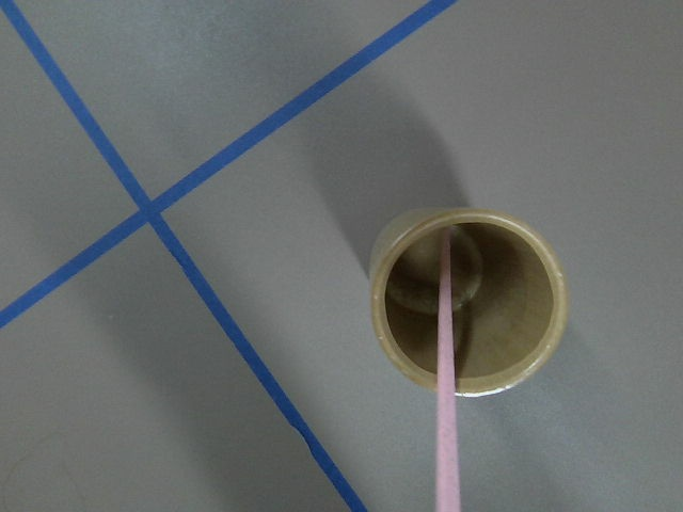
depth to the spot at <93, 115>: 0.33 metres.
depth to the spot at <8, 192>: 0.34 metres.
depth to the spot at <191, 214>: 0.34 metres.
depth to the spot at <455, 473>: 0.17 metres.
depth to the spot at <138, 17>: 0.32 metres.
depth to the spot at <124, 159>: 0.34 metres.
